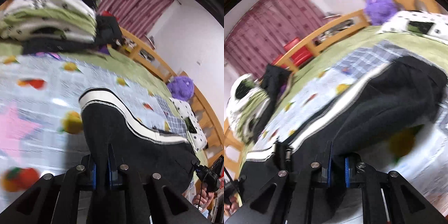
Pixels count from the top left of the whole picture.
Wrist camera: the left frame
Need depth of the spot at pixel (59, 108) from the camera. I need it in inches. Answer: ~8.9 inches
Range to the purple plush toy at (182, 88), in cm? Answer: ~111.9 centimetres
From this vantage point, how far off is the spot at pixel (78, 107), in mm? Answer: ~258 millimetres
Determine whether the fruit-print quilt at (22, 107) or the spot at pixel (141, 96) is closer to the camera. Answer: The fruit-print quilt at (22, 107)
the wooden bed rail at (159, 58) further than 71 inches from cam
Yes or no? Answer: No
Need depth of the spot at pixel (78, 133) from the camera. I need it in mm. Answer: ~217 millimetres
